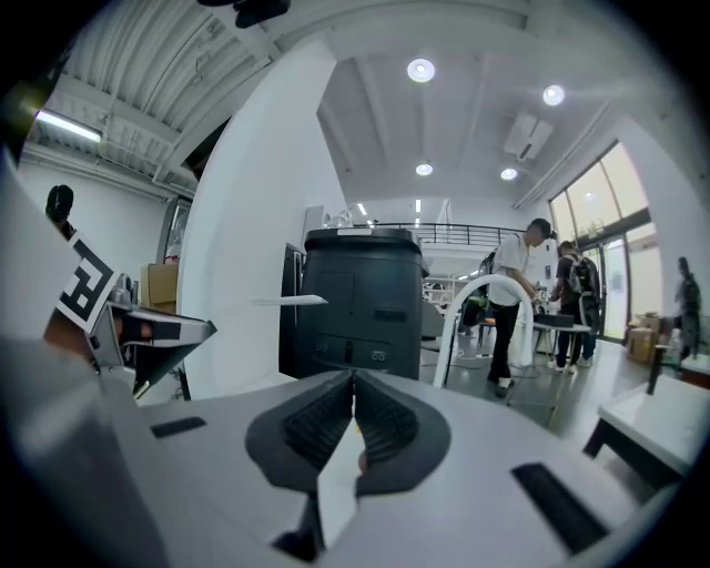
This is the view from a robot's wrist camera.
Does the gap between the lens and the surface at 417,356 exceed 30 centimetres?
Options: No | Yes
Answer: Yes
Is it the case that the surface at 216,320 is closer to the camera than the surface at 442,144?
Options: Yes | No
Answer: Yes
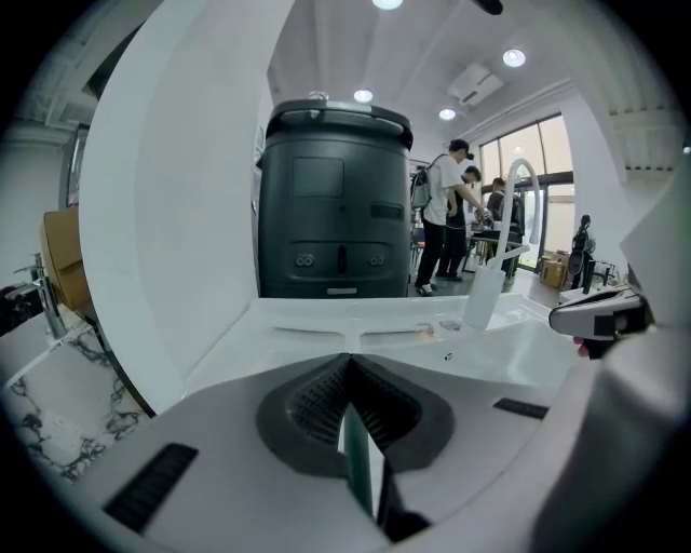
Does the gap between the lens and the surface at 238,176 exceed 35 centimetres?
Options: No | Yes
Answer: No
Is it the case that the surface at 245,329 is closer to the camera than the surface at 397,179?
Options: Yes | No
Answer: Yes
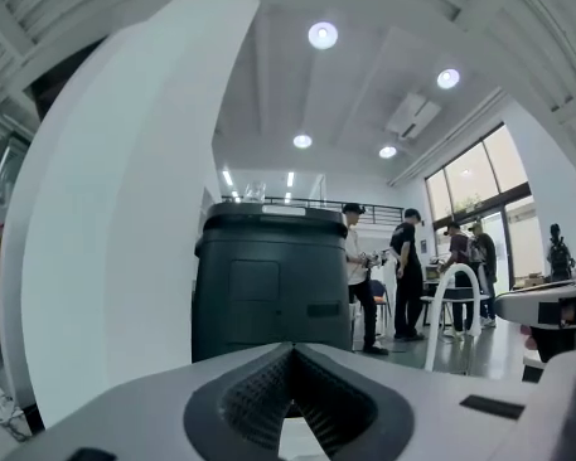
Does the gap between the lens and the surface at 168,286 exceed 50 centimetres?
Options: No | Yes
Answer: No
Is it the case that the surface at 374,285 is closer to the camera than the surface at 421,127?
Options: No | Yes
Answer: Yes
